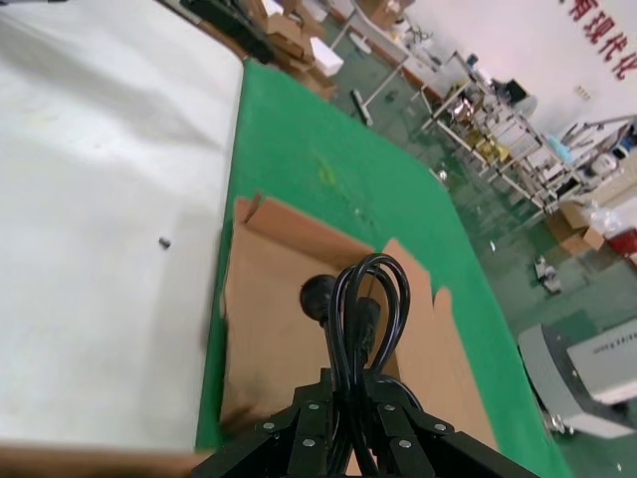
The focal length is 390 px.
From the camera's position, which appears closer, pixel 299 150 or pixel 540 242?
pixel 299 150

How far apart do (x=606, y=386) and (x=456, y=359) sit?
199.4cm

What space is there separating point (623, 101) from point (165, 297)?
21.184ft

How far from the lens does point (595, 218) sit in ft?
15.80

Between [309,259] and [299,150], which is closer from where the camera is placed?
[309,259]

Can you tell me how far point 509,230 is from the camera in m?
4.00

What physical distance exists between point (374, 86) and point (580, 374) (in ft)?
10.51

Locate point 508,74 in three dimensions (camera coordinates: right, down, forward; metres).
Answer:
(2.387, -2.130, 4.923)

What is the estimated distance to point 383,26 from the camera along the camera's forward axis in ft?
8.47

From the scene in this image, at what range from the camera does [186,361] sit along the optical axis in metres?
0.34

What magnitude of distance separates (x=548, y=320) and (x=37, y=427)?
3609mm

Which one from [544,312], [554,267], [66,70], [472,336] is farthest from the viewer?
[554,267]

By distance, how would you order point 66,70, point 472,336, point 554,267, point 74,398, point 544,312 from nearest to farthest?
point 74,398
point 66,70
point 472,336
point 544,312
point 554,267

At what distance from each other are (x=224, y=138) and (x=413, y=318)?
37.5 cm

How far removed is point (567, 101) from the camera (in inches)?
199.92

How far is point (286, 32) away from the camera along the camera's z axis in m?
1.62

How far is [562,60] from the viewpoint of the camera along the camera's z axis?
4802 millimetres

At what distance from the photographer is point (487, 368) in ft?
2.05

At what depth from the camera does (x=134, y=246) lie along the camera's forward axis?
0.38 meters

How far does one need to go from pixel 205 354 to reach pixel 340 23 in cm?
473.3

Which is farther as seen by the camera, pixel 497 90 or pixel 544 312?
pixel 497 90

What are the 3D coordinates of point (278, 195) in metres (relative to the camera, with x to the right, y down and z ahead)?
(-0.061, -0.066, 0.562)

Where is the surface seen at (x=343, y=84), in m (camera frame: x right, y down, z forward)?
(0.214, -1.452, 3.593)
